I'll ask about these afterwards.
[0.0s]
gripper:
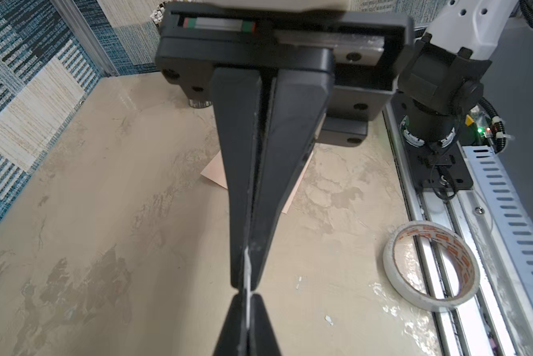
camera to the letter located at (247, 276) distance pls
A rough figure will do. 4 in.
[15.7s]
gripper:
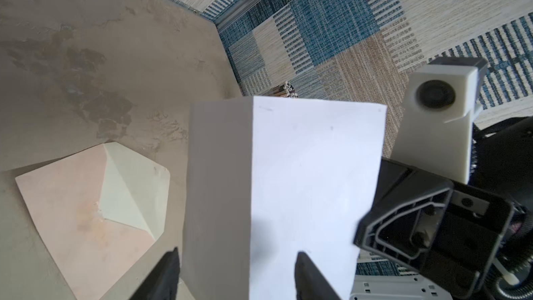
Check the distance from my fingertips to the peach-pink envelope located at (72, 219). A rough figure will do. 11 in.
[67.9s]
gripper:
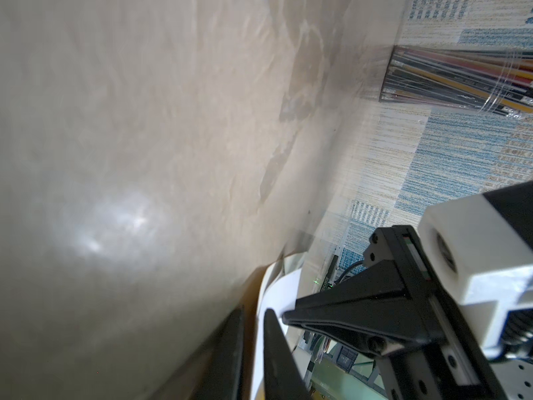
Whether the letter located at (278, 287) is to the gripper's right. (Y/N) Y.
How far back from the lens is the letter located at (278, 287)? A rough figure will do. 5 in.
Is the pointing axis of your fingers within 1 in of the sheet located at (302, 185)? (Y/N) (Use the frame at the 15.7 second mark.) N.
